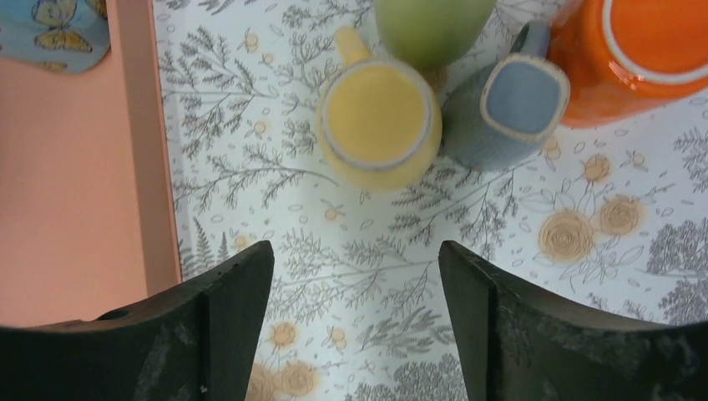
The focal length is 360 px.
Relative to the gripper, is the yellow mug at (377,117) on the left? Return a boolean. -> false
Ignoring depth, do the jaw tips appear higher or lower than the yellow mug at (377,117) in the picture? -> lower
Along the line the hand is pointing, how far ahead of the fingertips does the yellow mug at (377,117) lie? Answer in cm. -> ~6.4 cm
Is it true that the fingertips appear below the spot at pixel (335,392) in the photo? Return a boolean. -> false
